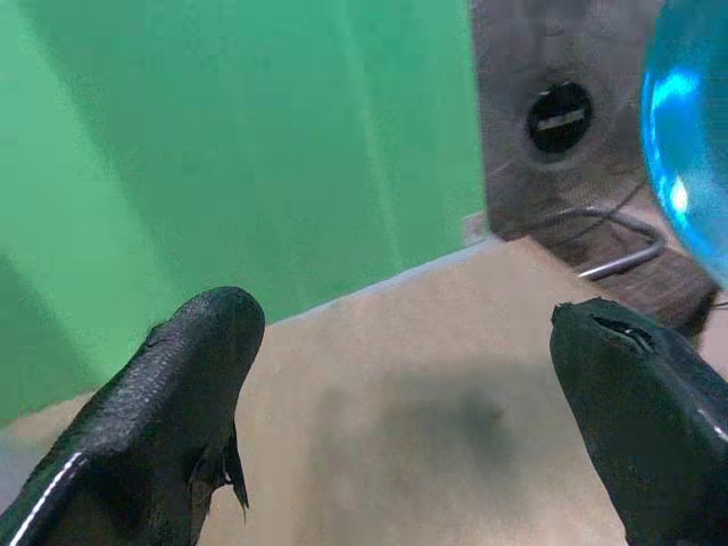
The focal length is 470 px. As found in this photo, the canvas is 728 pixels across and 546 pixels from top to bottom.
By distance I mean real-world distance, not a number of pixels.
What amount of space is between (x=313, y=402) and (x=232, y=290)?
23.7 centimetres

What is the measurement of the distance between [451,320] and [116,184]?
0.256 meters

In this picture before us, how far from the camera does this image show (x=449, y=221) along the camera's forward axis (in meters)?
0.399

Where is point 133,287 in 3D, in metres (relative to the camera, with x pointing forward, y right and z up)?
(0.349, -0.177, -0.012)

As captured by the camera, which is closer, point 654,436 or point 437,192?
point 654,436

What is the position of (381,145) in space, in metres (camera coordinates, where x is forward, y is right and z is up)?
(0.350, 0.010, 0.096)

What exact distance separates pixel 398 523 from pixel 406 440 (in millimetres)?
49

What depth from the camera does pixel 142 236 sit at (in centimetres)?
33.3

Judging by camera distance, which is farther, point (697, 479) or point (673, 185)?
point (673, 185)

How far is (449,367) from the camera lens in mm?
312

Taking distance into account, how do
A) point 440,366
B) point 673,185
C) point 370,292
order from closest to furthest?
point 673,185
point 440,366
point 370,292

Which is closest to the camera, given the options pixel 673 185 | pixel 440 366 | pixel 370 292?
pixel 673 185

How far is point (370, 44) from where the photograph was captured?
31.5 centimetres

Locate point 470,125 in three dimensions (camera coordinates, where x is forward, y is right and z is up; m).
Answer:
(0.363, 0.080, 0.115)

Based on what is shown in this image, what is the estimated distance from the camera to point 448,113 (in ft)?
1.159

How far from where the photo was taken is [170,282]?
13.95 inches

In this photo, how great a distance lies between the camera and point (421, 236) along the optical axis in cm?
39.7

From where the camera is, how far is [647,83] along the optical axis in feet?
0.766

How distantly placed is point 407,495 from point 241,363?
18.6 centimetres

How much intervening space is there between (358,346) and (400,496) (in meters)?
0.129

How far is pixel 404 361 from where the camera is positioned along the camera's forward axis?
1.077 ft

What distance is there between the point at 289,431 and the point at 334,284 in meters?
0.138

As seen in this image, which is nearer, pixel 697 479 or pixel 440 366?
pixel 697 479
